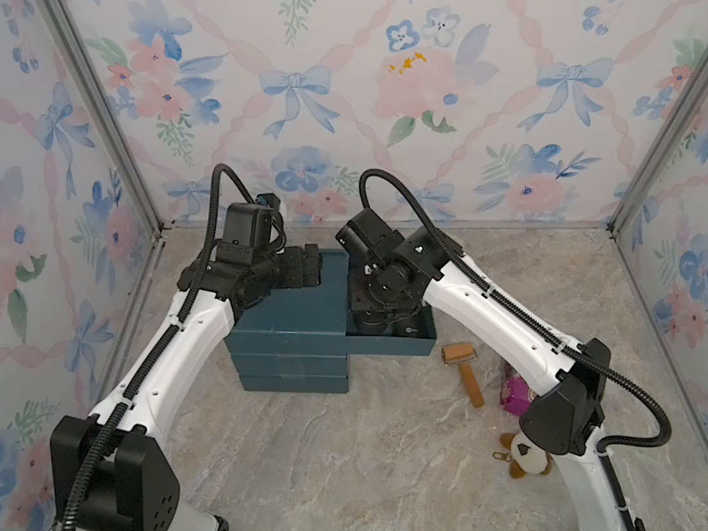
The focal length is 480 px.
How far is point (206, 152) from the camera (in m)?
1.115
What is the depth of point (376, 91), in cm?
100.0
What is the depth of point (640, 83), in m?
0.983
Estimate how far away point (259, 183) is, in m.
1.179
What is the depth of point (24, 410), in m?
0.788
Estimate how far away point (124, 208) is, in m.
1.138
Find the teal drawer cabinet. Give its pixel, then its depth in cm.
(293, 339), 77.4 cm
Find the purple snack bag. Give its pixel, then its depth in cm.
(517, 397), 88.2 cm
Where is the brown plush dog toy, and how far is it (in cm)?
(525, 458), 84.4 cm
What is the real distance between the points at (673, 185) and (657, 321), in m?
0.310
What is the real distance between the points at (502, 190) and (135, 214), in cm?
91.1
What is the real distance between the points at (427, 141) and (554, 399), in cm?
73.0
